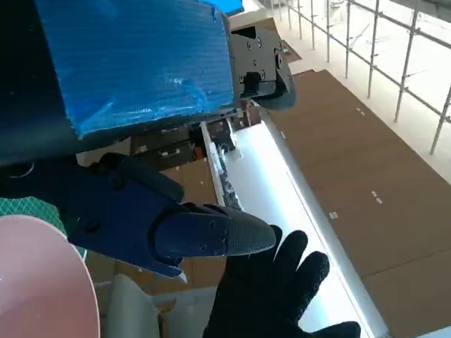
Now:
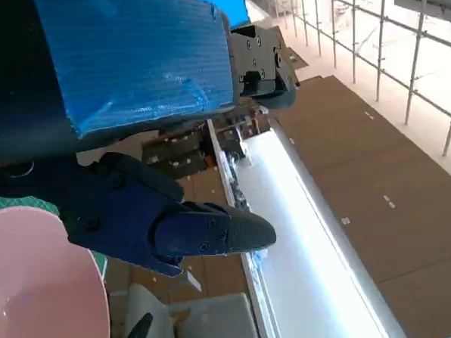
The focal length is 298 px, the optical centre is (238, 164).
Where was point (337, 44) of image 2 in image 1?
[330, 39]
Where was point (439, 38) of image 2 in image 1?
[431, 36]
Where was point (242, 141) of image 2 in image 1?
[232, 132]
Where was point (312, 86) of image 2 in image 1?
[305, 80]
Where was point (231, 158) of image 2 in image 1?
[221, 150]
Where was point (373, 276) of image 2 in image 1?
[358, 270]
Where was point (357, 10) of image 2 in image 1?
[352, 5]
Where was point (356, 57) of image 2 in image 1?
[350, 53]
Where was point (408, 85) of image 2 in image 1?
[399, 82]
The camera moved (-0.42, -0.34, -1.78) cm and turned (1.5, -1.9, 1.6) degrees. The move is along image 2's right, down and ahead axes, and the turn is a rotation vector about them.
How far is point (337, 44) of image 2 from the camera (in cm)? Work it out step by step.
In image 1: (330, 39)
Lens distortion: small
Corrected for the turn = (330, 39) rotated by (-1.5, 1.9, -1.6) degrees = (336, 44)
Disparity in x = 336 − 337 = -1 px, too small to triangulate
Depth by eye ≈ 411.1 cm
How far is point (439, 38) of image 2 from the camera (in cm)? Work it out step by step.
In image 1: (431, 36)
Lens distortion: small
Corrected for the turn = (431, 36) rotated by (-1.5, 1.9, -1.6) degrees = (439, 37)
Disparity in y = 37 − 38 = -1 px, too small to triangulate
Depth by eye ≈ 264.5 cm
